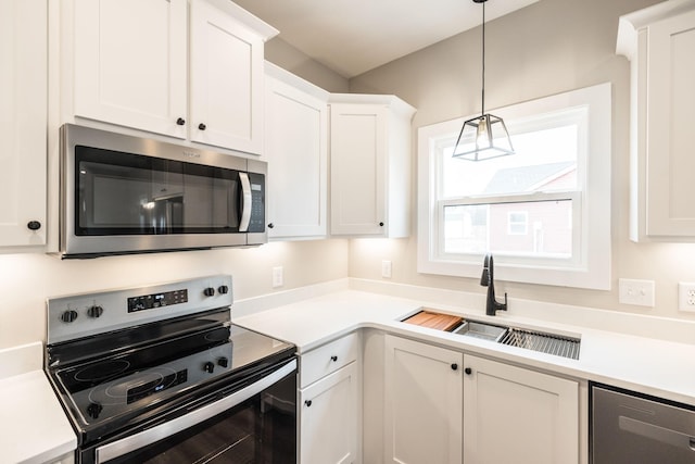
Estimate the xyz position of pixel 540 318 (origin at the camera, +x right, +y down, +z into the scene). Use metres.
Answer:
(1.07, 0.48, 1.83)

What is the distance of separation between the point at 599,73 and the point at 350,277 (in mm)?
1983

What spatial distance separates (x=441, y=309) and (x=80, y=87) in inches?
79.5

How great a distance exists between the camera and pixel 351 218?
212 cm

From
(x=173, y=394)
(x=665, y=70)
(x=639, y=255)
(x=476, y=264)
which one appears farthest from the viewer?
(x=476, y=264)

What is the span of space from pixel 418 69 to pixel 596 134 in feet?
3.89

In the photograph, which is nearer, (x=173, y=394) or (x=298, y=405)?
(x=173, y=394)

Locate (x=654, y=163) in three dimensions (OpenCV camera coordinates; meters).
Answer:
(1.20, -0.27, 1.29)

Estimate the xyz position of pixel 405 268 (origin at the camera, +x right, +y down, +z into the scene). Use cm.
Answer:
(42, 27, 237)

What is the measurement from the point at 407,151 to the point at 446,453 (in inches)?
70.3

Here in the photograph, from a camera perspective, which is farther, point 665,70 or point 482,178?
point 482,178

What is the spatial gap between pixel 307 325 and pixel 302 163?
913 mm

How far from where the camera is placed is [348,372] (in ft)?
5.75

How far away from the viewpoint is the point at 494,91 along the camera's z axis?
1990 mm

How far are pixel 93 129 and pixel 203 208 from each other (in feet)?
1.44

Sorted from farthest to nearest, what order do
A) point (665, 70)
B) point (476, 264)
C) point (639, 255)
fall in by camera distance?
point (476, 264)
point (639, 255)
point (665, 70)

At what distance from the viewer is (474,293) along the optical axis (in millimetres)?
2062

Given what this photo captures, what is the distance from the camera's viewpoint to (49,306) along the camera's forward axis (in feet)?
4.02

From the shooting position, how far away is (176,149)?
127 cm

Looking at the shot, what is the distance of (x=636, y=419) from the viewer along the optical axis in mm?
1122

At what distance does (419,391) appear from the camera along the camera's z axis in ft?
5.37

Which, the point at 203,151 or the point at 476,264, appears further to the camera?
the point at 476,264

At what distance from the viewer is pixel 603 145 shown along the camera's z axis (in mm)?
1642
